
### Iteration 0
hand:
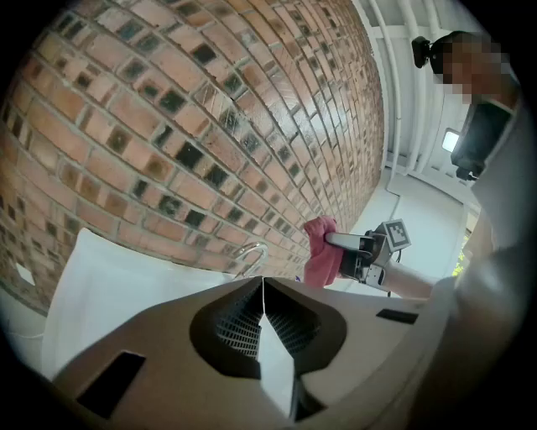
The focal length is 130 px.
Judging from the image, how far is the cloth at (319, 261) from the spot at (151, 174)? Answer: 16.2 inches

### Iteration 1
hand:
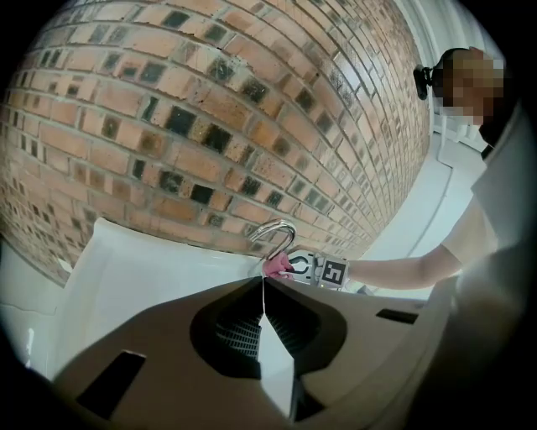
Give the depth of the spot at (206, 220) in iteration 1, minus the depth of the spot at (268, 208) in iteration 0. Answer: -4.8 inches
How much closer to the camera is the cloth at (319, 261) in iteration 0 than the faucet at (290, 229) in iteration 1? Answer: 2.4 inches

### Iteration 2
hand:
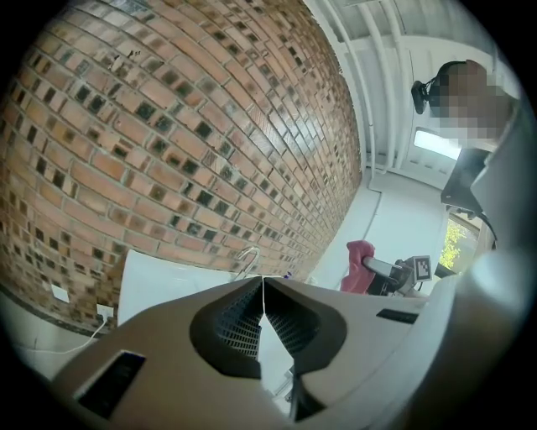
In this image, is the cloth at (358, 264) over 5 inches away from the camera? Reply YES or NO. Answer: YES
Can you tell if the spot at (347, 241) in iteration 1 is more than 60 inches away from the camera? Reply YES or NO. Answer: NO
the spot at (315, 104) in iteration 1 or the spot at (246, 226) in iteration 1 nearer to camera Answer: the spot at (315, 104) in iteration 1
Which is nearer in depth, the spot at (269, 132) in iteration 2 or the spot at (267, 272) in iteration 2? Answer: the spot at (269, 132) in iteration 2
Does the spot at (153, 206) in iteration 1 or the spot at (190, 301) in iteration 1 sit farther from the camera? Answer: the spot at (153, 206) in iteration 1
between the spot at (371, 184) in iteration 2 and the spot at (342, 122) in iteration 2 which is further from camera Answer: the spot at (371, 184) in iteration 2
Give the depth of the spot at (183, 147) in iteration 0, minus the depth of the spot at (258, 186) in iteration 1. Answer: -3.6 inches
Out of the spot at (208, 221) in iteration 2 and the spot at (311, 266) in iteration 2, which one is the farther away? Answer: the spot at (311, 266) in iteration 2
